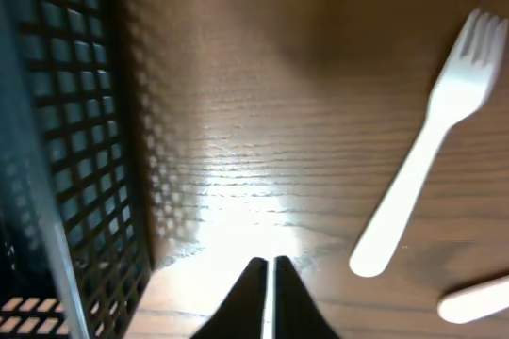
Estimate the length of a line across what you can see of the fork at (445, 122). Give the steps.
Real span ≈ 16.4 cm
Endpoints: (370, 276), (497, 17)
Span in pixels = √((497 - 370)² + (276 - 17)²) = 288 px
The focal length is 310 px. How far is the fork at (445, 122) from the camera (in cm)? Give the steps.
Depth = focal length × real span / span in pixels = 310 × 16.4 / 288 = 17.7 cm
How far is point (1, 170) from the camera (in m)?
0.20
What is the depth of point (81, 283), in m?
0.15
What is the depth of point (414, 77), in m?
0.17
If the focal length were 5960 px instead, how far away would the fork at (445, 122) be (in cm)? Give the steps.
Depth = focal length × real span / span in pixels = 5960 × 16.4 / 288 = 339.4 cm
